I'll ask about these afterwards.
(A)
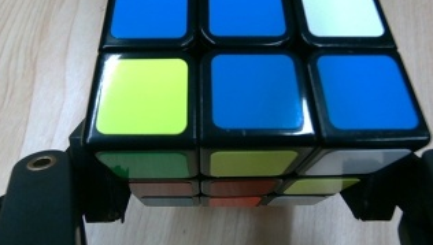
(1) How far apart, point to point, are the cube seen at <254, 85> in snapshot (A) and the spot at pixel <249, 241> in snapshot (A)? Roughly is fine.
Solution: roughly 77 mm
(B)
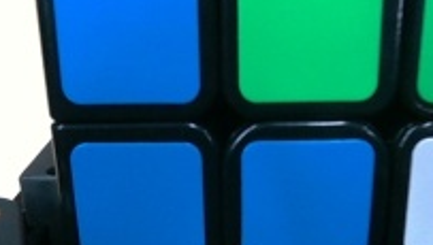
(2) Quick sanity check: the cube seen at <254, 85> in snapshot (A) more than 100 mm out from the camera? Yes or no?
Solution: no
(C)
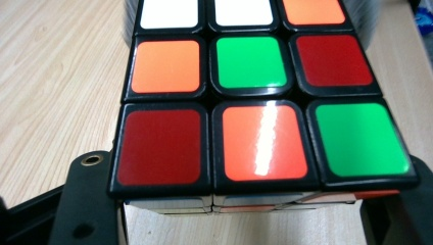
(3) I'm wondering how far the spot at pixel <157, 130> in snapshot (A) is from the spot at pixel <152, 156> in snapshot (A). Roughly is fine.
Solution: roughly 7 mm
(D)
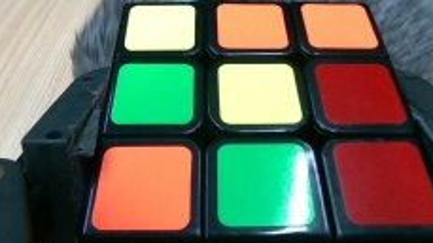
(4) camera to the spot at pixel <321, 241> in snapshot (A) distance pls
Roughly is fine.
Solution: roughly 118 mm
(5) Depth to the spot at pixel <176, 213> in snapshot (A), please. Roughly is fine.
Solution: roughly 123 mm
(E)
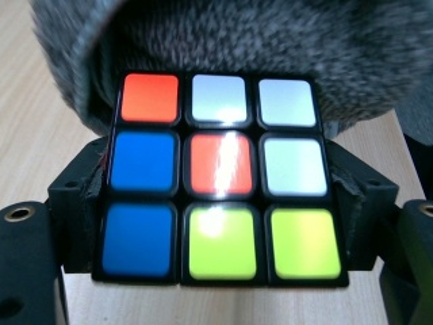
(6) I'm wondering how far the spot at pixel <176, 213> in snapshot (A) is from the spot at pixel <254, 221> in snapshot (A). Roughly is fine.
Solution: roughly 32 mm
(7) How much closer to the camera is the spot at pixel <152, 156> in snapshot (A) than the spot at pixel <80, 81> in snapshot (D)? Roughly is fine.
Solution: 32 mm
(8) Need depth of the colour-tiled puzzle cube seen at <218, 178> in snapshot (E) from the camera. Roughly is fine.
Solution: roughly 78 mm
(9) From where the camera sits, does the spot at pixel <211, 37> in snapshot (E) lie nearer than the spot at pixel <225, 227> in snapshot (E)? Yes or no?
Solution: no
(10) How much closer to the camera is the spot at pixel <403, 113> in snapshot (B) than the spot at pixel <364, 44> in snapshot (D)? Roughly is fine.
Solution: 23 mm
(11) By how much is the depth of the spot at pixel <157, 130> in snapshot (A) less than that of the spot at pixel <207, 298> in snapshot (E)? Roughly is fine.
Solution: 115 mm
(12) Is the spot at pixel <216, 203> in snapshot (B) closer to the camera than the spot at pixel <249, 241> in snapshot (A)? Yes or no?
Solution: yes
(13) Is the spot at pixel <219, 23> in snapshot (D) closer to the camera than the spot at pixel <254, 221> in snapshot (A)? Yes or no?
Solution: yes
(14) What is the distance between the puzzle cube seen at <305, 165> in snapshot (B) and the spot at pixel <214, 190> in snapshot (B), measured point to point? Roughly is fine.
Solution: roughly 14 mm
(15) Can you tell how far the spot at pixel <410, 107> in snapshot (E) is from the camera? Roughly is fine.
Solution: roughly 1280 mm
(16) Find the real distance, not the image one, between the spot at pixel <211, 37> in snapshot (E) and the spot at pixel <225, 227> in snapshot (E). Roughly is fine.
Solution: roughly 60 mm
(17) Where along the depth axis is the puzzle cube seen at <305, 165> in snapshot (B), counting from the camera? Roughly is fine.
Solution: roughly 65 mm
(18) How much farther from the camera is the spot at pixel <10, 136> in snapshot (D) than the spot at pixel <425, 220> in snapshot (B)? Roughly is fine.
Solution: 206 mm
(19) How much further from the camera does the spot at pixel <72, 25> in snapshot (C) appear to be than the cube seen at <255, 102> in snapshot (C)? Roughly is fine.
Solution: roughly 218 mm
